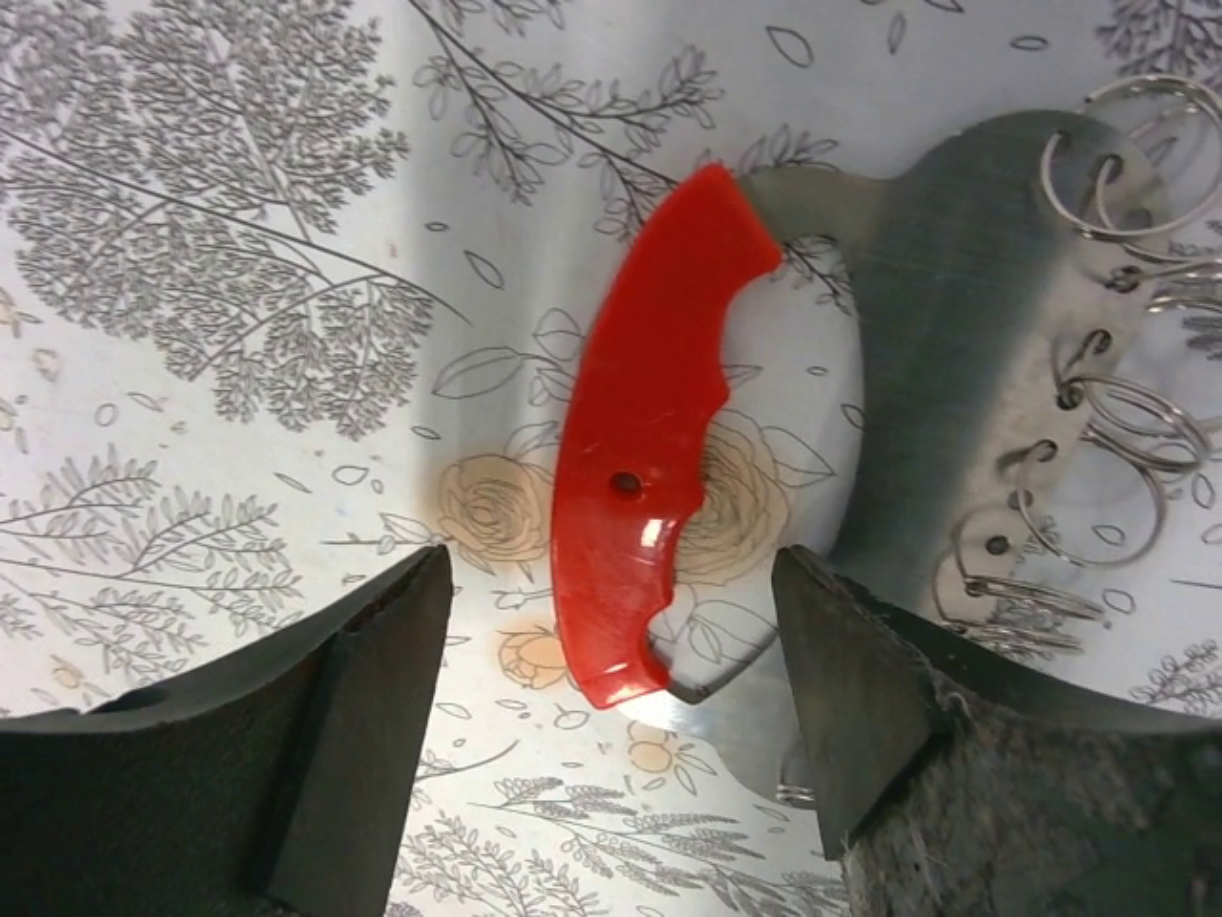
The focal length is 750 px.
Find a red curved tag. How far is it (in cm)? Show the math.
Pixel: (652, 386)
Edge pixels: (567, 412), (702, 448)
Apparent size = sqrt((702 - 567)^2 + (448 - 412)^2) = 140 px
Real size ≈ 2.6 cm
Depth = focal length * real size / apparent size = 750 * 2.6 / 140 = 13.9 cm
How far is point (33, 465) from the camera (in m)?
0.179
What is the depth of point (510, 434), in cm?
15.1
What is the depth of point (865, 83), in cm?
11.3
